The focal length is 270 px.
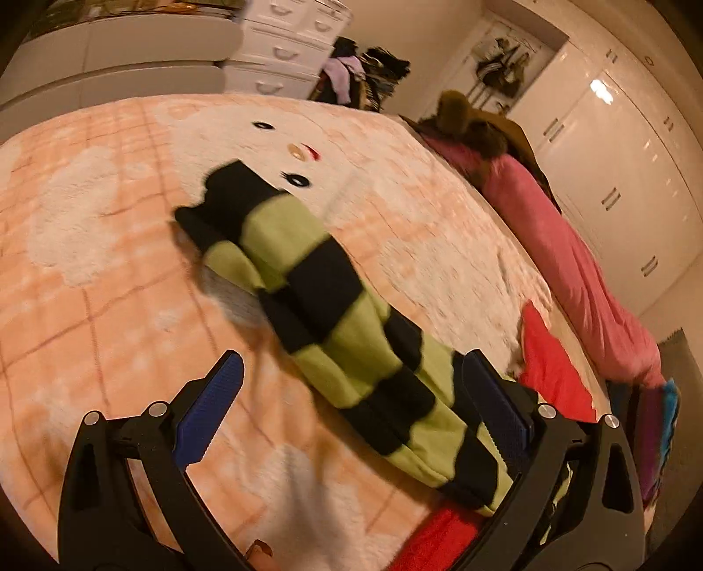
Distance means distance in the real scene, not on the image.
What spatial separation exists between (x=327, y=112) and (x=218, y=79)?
0.677 metres

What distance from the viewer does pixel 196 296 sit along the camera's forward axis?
6.11 inches

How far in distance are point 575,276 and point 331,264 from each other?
0.759 meters

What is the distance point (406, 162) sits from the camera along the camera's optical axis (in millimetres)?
512

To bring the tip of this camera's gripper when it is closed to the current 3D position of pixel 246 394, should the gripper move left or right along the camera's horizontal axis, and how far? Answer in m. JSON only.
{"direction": "left", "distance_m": 0.060}

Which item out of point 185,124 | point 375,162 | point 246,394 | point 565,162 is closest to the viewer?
point 246,394

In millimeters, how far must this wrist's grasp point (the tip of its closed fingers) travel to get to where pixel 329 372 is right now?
31

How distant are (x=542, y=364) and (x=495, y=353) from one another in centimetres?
9.0

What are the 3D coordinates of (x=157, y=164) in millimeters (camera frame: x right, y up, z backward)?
(-185, 110, -191)

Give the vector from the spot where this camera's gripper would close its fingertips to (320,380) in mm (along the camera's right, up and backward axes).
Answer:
(-18, -24, -20)

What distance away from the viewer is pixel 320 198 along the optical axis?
28.3cm

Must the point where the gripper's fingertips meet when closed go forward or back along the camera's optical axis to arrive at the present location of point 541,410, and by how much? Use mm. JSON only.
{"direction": "back", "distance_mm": 70}

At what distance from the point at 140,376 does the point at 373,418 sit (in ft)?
0.457

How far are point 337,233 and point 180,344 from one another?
0.178 metres

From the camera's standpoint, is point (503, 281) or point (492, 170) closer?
point (503, 281)

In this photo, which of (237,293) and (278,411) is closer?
(278,411)

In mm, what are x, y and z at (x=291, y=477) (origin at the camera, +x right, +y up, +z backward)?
(-34, -110, -119)

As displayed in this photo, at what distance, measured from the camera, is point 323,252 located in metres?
0.168

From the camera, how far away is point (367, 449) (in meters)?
0.152

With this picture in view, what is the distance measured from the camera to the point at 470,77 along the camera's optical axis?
2182 millimetres

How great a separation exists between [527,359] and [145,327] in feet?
1.232

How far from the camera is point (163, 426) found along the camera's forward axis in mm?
54

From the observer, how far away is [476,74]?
2125 mm

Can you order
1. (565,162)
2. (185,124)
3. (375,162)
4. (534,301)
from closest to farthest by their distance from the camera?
(185,124) < (375,162) < (534,301) < (565,162)

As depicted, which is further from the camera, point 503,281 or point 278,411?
point 503,281

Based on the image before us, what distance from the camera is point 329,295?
0.157m

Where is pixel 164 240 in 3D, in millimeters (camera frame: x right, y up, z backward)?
(-136, 29, -162)
